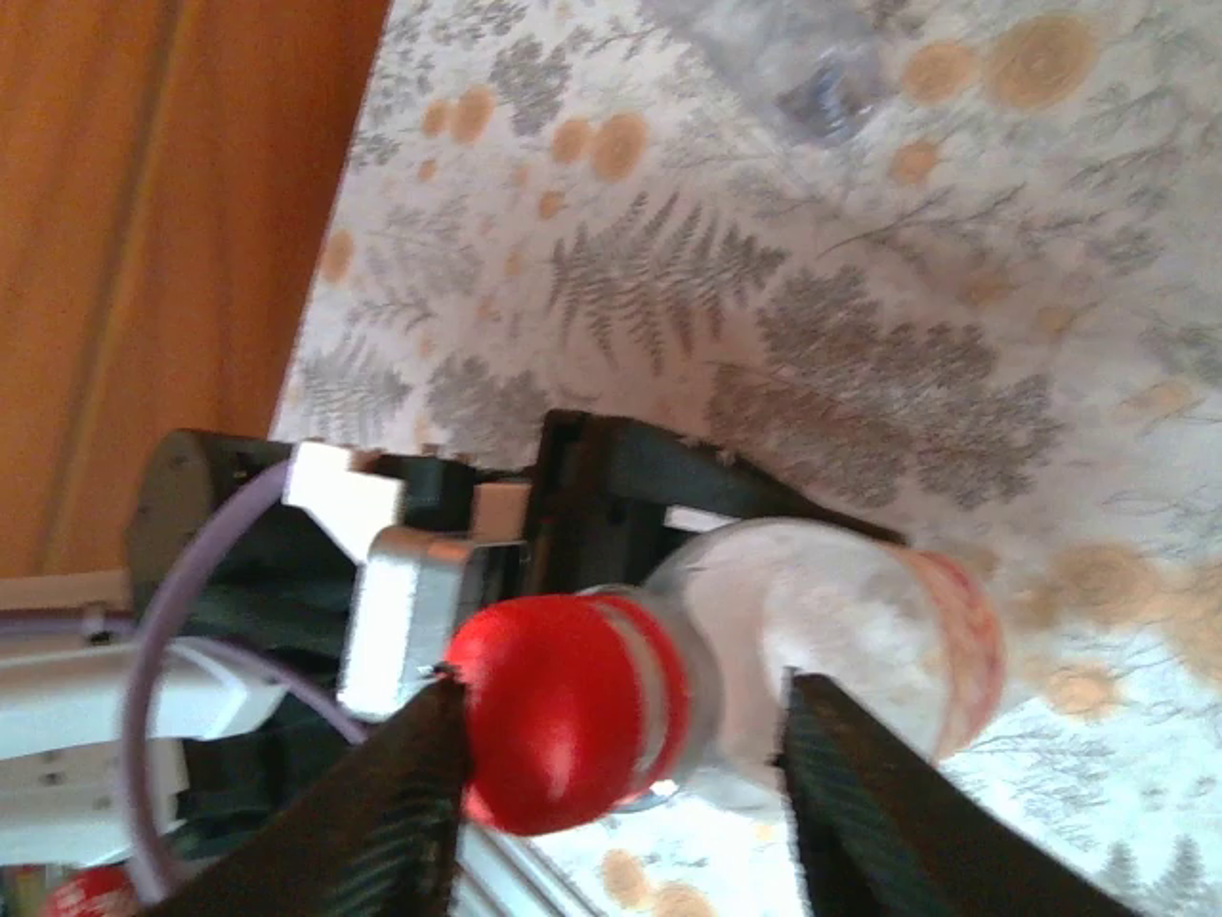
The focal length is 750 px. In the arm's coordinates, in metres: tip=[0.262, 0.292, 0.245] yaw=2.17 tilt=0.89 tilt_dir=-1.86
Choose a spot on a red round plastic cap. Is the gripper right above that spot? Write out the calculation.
Red round plastic cap: pixel (545, 667)
Where the gripper would land: (629, 714)
Offset right in the picture ≈ -0.005 m
Offset up in the picture ≈ 0.006 m
Picture right, in the arm's axes = (cos(yaw), sin(yaw)) = (cos(2.17), sin(2.17)) = (-0.564, 0.826)
Picture up, in the arm's axes = (-sin(yaw), cos(yaw)) = (-0.826, -0.564)
Move = offset right × picture right + offset up × picture up = -0.005 × (-0.564, 0.826) + 0.006 × (-0.826, -0.564) = (-0.002, -0.008) m
Goal = tip + move = (0.262, 0.292) + (-0.002, -0.008) = (0.260, 0.284) m
Distance to move = √((-0.002)² + (-0.008)²) = 0.008 m
Lined up (within 0.02 m)? 0.008 < 0.02, so yes
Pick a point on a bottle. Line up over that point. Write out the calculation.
Bottle: pixel (799, 58)
Where the gripper would land: (629, 714)
Offset right in the picture ≈ -0.065 m (measured in the arm's xy plane; from this camera angle, the point appears right of the landing spot)
Offset up in the picture ≈ 0.271 m
Picture right, in the arm's axes = (cos(yaw), sin(yaw)) = (cos(2.17), sin(2.17)) = (-0.564, 0.826)
Picture up, in the arm's axes = (-sin(yaw), cos(yaw)) = (-0.826, -0.564)
Move = offset right × picture right + offset up × picture up = -0.065 × (-0.564, 0.826) + 0.271 × (-0.826, -0.564) = (-0.187, -0.207) m
Goal = tip + move = (0.262, 0.292) + (-0.187, -0.207) = (0.075, 0.085) m
Distance to move = √((-0.187)² + (-0.207)²) = 0.279 m
Lined up before the move (within 0.02 m)? 0.279 ≥ 0.02, so no
